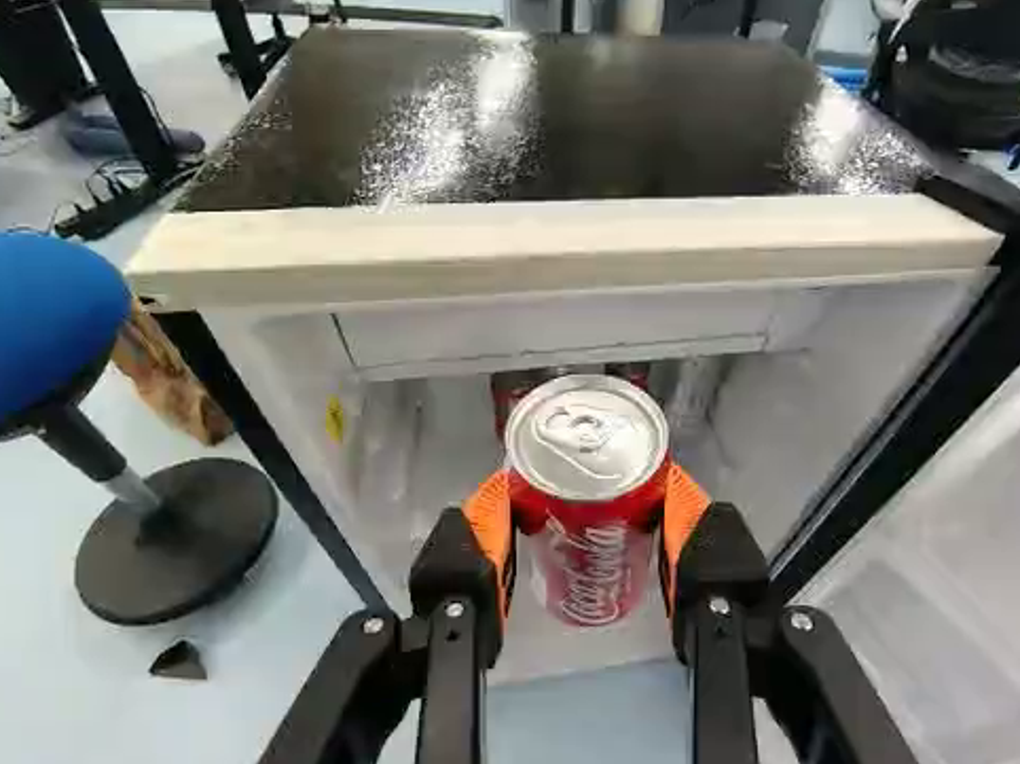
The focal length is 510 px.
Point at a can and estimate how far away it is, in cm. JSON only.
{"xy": [589, 460], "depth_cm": 15.9}
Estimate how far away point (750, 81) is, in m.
0.424
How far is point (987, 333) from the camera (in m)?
0.296
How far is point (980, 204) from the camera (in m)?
0.279
